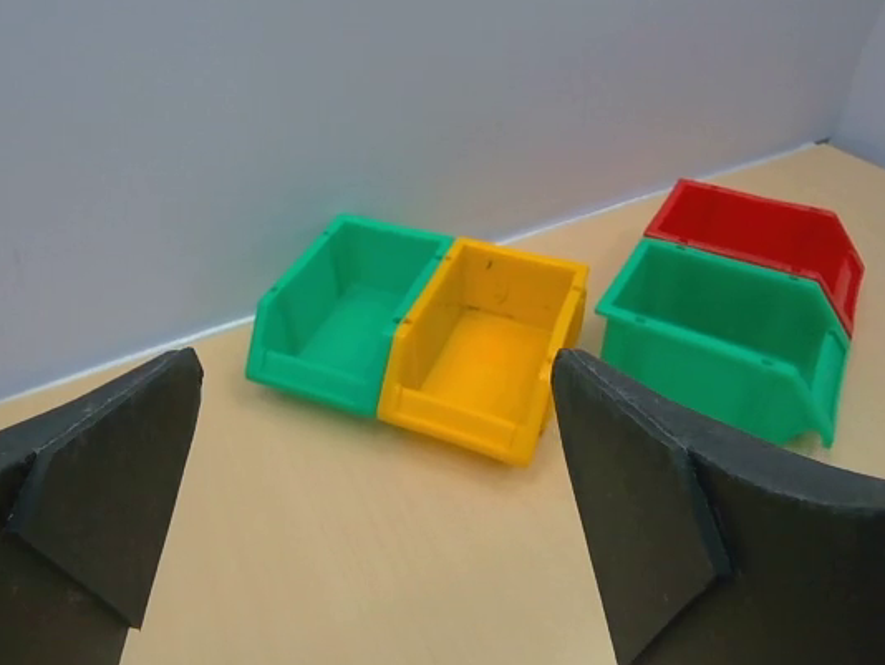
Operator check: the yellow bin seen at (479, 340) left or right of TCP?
Hmm, right.

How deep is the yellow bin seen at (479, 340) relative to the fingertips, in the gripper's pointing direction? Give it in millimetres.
Looks like 254 millimetres.

